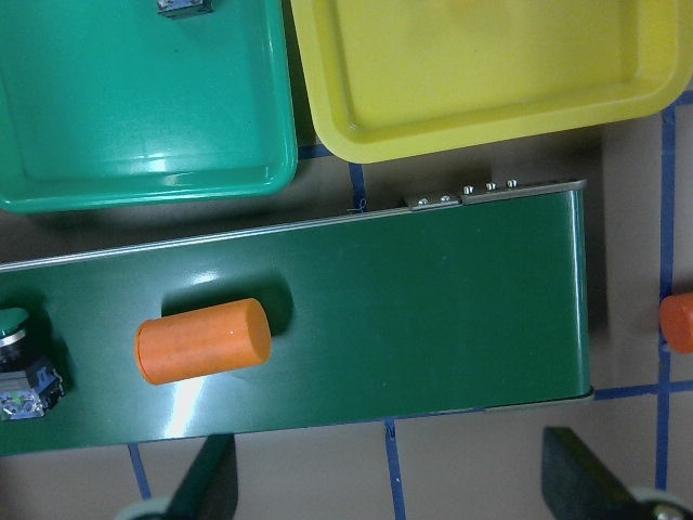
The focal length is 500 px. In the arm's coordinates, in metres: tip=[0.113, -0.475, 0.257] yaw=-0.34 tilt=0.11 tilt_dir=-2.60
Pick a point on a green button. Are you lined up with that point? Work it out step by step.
Green button: pixel (16, 363)
Where the gripper would land: (384, 290)
Error right in the picture ≈ -0.259 m
Error up in the picture ≈ -0.044 m
Picture right, in the arm's axes = (cos(yaw), sin(yaw)) = (cos(-0.34), sin(-0.34)) = (0.943, -0.333)
Picture up, in the arm's axes = (-sin(yaw), cos(yaw)) = (0.333, 0.943)
Move = error right * picture right + error up * picture up = -0.259 * (0.943, -0.333) + (-0.044) * (0.333, 0.943) = (-0.259, 0.045) m
New position = tip + move = (0.113, -0.475) + (-0.259, 0.045) = (-0.146, -0.430) m
Distance to move = sqrt((-0.259)^2 + 0.045^2) = 0.263 m
Lined up (within 0.02 m)? 0.263 >= 0.02, so no
